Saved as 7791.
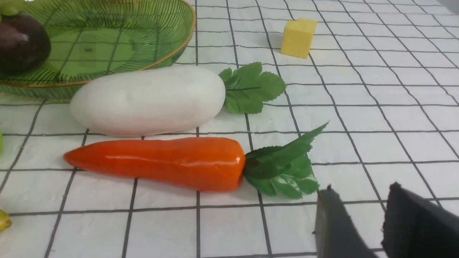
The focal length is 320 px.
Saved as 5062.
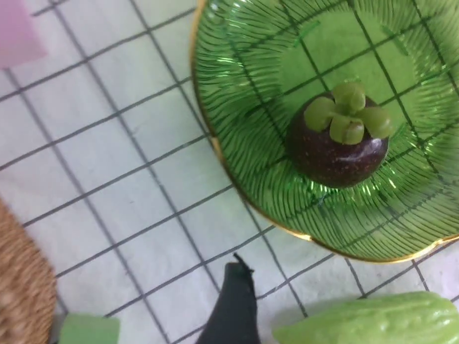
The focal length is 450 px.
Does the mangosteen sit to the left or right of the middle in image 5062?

right

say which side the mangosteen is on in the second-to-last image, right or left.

left

